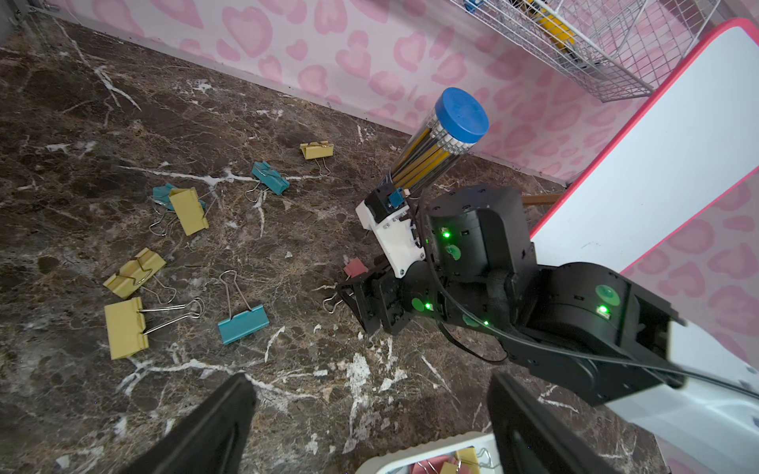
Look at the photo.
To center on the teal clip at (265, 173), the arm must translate left.
